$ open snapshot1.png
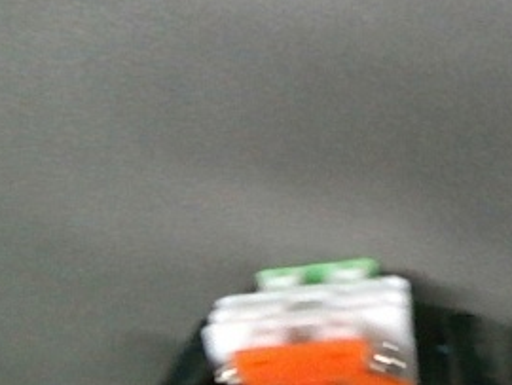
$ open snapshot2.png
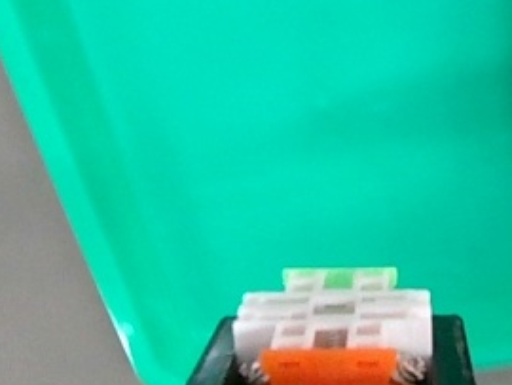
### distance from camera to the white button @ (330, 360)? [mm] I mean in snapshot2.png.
134 mm.

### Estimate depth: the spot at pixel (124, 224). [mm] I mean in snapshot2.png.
407 mm.

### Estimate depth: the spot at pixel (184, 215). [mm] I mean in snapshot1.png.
155 mm.

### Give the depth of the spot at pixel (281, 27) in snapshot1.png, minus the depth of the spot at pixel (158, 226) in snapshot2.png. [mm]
-286 mm.

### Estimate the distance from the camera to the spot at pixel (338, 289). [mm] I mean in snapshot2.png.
150 mm.

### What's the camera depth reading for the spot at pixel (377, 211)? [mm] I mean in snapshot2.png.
398 mm.

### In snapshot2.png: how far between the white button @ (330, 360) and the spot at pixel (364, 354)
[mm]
6 mm.

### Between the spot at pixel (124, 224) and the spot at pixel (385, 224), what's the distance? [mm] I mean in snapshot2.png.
139 mm.

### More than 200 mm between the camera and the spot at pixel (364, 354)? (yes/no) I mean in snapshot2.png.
No.

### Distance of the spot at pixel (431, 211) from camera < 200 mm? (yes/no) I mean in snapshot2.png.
No.

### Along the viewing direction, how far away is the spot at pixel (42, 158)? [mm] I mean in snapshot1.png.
156 mm.

